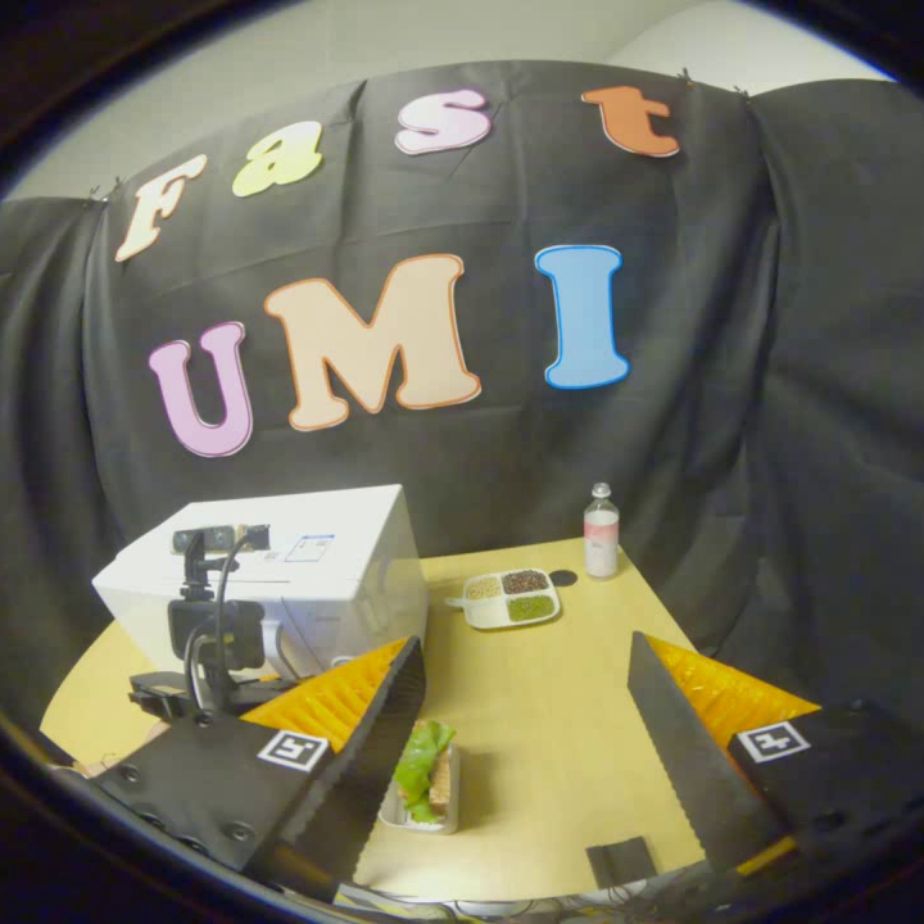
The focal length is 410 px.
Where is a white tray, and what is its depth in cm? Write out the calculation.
Location: (489, 607)
Endpoints: (458, 607), (556, 591)
Size in pixels = √((556 − 458)² + (607 − 591)²) = 99 px
True size ≈ 16.6 cm
Depth = focal length × true size / size in pixels = 410 × 16.6 / 99 = 68.7 cm
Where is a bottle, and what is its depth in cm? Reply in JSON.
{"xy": [598, 515], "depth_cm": 65.5}
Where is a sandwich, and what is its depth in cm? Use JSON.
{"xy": [426, 759], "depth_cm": 25.5}
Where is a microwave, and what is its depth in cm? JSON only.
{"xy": [330, 575], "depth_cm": 36.0}
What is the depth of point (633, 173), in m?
0.583
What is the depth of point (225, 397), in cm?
64.4
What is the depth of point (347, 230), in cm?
57.2
